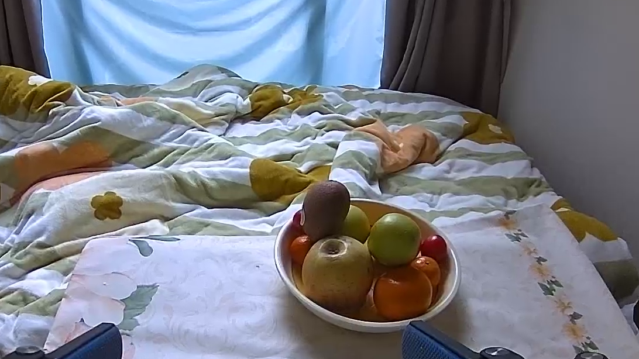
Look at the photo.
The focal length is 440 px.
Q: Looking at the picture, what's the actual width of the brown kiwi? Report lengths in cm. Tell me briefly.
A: Just about 4.4 cm.
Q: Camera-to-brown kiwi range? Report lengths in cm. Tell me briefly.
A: The camera is 41.9 cm from the brown kiwi.
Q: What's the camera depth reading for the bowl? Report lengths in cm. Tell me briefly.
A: Somewhere near 43.1 cm.
